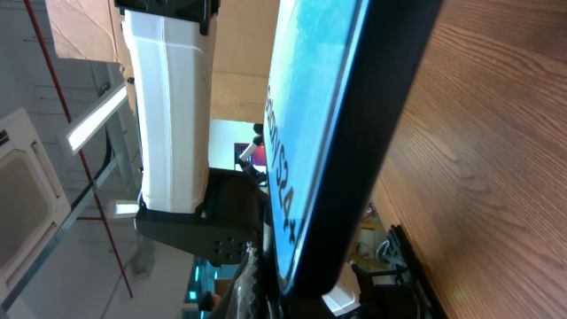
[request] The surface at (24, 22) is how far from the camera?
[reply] 3.22 metres
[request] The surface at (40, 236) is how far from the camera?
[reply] 2.46 metres
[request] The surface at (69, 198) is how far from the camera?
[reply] 3.65 metres
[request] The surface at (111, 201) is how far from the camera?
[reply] 4.19 metres
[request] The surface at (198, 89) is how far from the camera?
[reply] 0.21 metres
